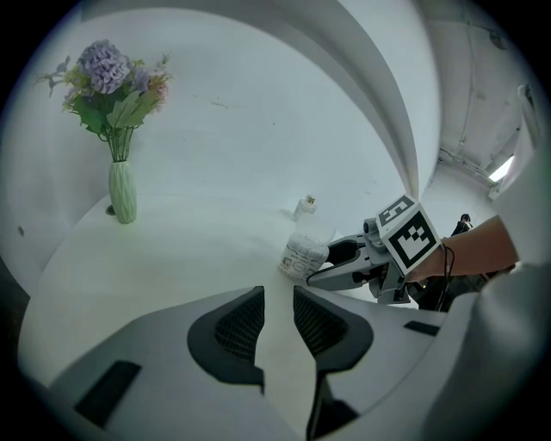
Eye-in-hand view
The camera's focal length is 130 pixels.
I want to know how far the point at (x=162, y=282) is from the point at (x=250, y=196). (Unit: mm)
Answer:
Looks like 377 millimetres.
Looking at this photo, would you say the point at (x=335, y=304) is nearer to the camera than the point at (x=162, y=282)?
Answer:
yes
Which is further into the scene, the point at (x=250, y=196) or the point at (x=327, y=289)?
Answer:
That would be the point at (x=250, y=196).
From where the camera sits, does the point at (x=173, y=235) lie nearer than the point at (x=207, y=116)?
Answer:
yes
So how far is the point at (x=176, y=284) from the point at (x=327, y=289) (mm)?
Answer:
Just about 229 millimetres.
